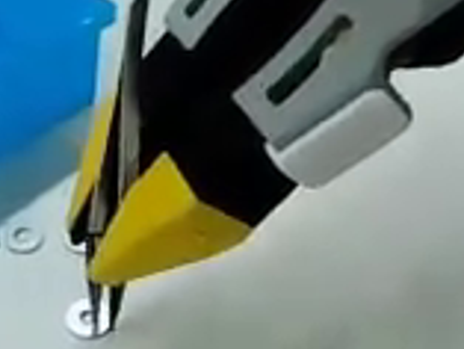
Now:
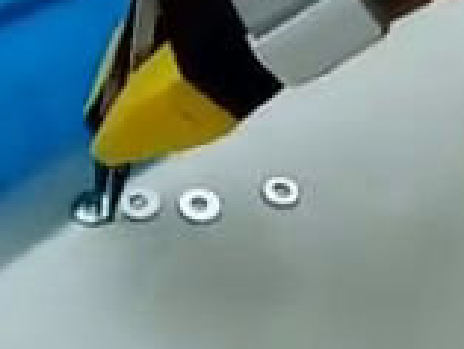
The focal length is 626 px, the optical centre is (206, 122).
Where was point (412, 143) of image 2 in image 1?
hidden
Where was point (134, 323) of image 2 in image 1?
out of view
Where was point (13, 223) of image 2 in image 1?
out of view
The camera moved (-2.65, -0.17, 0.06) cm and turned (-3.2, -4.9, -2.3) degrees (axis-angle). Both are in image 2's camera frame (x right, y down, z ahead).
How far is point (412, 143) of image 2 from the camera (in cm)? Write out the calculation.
In image 1: hidden, so can't triangulate
Estimated depth: about 28.9 cm
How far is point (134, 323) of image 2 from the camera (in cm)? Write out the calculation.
In image 1: out of view, so can't triangulate
Estimated depth: about 20.7 cm
